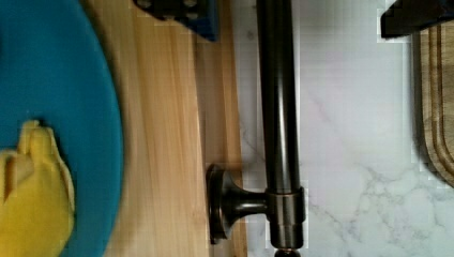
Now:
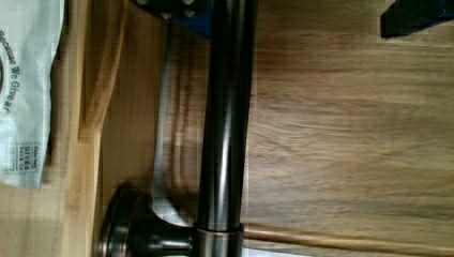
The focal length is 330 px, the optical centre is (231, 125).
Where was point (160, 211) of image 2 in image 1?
[423, 180]
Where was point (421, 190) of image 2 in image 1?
out of view
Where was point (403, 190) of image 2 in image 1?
out of view
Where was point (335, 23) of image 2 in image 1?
out of view
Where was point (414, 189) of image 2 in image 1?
out of view
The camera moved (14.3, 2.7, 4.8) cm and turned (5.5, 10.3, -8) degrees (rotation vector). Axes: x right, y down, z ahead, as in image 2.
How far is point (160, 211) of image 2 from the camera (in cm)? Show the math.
Match in image 1: (423, 180)
Lens distortion: small
With the camera's turn undone = (423, 180) rotated by (-5.5, -10.3, 8) degrees = (343, 228)
Shift in x = 343 - 160 = 183 px
Pixels from centre = 343 - 231 = 112 px
Depth = (focal length · move right - pixels from centre · move ahead) / shift = (330 · 14.3 - 112 · 4.8) / 183 = (4719 - 537.6) / 183 = 4181.4 / 183 = 22.8 cm
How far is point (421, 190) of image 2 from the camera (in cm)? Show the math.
Match in image 1: out of view, so can't triangulate
Estimated depth ≈ 22.5 cm
